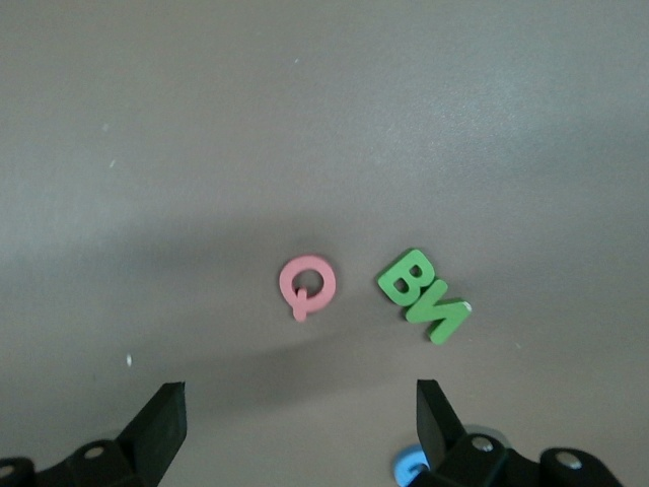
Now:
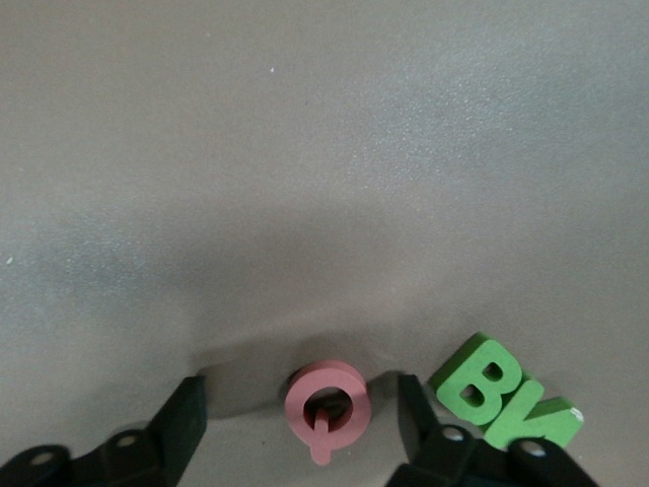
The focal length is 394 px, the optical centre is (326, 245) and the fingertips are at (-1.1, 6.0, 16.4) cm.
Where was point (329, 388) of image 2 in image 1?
[309, 269]
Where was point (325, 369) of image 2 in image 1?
[308, 257]
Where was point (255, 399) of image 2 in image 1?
[260, 274]
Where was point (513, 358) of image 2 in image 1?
[430, 264]
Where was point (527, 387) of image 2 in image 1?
[437, 284]
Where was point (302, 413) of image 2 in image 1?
[290, 284]
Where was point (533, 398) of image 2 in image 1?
[440, 292]
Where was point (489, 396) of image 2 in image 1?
[412, 287]
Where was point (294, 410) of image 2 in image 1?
[285, 281]
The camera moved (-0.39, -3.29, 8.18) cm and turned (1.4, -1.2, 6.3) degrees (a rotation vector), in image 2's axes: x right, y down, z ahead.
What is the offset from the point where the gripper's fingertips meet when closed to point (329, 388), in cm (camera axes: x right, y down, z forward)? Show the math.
Match in image 1: (309, 269)
Lens distortion: small
Corrected for the turn = (309, 269) rotated by (-1.4, 1.2, -6.3) degrees = (320, 280)
Shift in y = 280 − 388 = -108 px
Pixels from centre = 280 − 245 = 35 px
Depth = (focal length × move down − pixels from centre × move ahead) / shift = (394 × (-3.29) − 35 × 8.18) / (-108) = (-1296.26 − 286.3) / (-108) = -1582.56 / (-108) = 14.7 cm
Right of the camera = (x − centre x) × depth / focal length = (329 − 326) × 14.7 / 394 = 0.1 cm
Down from the camera = (y − centre y) × depth / focal length = (388 − 245) × 14.7 / 394 = 5.3 cm
From the fingertips = (right, down, depth) − fingertips = (0.1, 5.3, 14.7) − (-1.1, 6.0, 16.4) = (1.2, -0.7, -1.7) cm
If I closed now, would that point be between the fingertips? yes
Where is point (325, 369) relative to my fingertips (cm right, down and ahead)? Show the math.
Match in image 1: (308, 257)
Lens distortion: small
Corrected for the turn = (308, 257) rotated by (-1.4, 1.2, -6.3) degrees = (318, 268)
Shift in y = 268 − 369 = -101 px
Pixels from centre = 268 − 245 = 23 px
Depth = (focal length × move down − pixels from centre × move ahead) / shift = (394 × (-3.29) − 23 × 8.18) / (-101) = (-1296.26 − 188.14) / (-101) = -1484.4 / (-101) = 14.7 cm
Right of the camera = (x − centre x) × depth / focal length = (325 − 326) × 14.7 / 394 = 0.0 cm
Down from the camera = (y − centre y) × depth / focal length = (369 − 245) × 14.7 / 394 = 4.6 cm
From the fingertips = (right, down, depth) − fingertips = (0.0, 4.6, 14.7) − (-1.1, 6.0, 16.4) = (1.1, -1.4, -1.7) cm
If I closed now, would that point be between the fingertips? maybe
